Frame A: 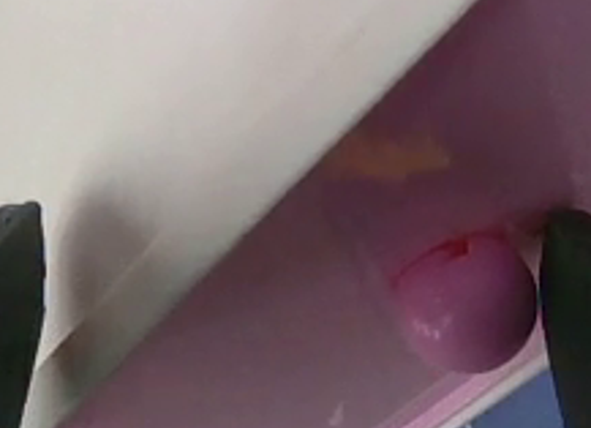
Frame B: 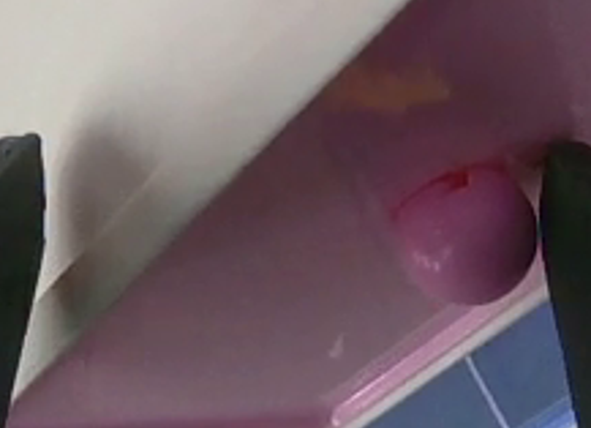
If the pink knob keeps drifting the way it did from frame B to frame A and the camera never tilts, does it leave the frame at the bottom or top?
Bottom
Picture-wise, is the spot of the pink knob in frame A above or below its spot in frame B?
Below
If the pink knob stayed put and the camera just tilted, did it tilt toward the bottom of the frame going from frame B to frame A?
No
